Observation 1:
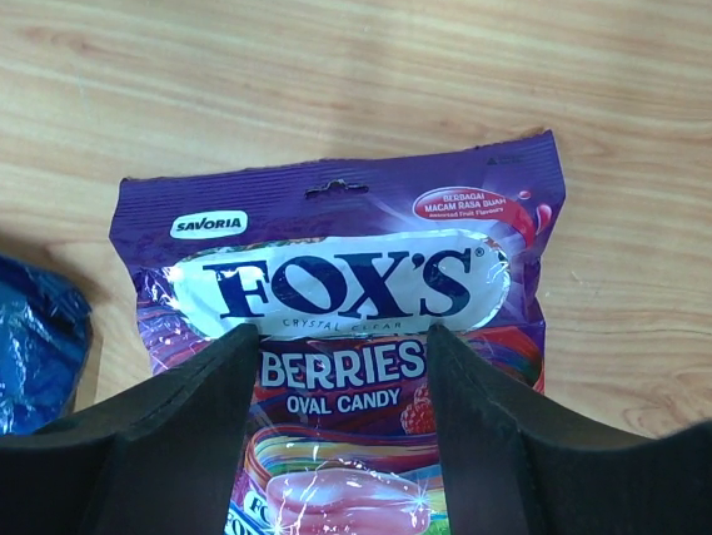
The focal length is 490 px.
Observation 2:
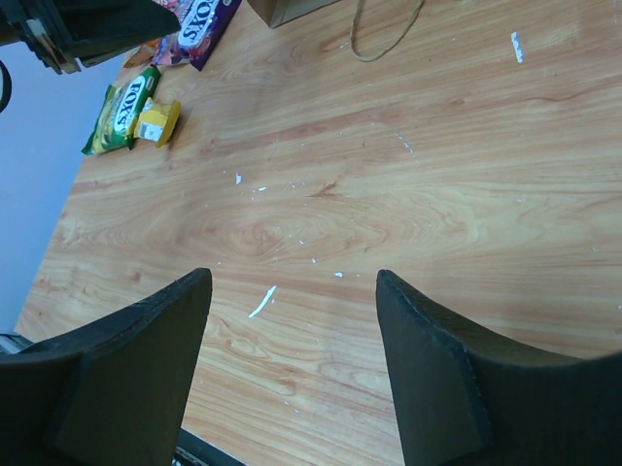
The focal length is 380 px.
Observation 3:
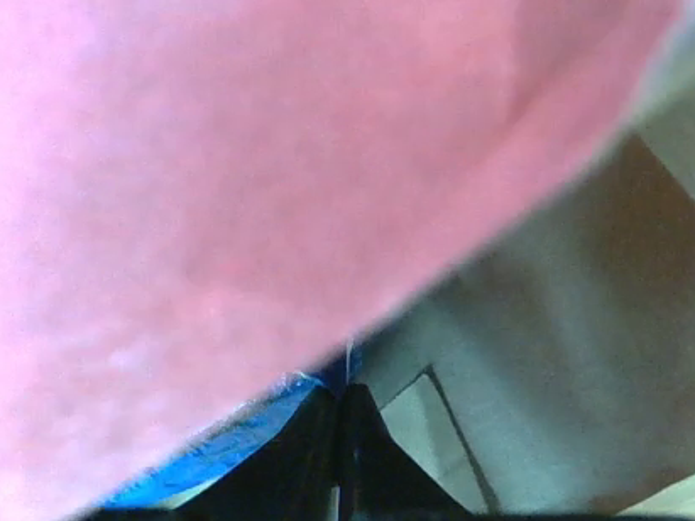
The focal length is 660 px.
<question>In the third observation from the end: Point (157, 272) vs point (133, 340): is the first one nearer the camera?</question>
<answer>Yep</answer>
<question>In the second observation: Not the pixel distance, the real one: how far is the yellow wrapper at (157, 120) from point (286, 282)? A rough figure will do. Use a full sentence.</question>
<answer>The direct distance between the yellow wrapper at (157, 120) and point (286, 282) works out to 33 cm.</answer>
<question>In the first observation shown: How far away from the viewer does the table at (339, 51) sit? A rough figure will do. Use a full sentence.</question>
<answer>The distance between the lens and the table at (339, 51) is 15 cm.</answer>
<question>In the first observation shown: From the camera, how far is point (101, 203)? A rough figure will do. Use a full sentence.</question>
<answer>Relative to the camera, point (101, 203) sits at a depth of 16 cm.</answer>
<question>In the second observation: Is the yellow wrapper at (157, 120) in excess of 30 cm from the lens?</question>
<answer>Yep</answer>
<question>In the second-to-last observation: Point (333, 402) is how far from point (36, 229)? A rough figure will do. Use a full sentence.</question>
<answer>Point (36, 229) and point (333, 402) are 70 cm apart.</answer>
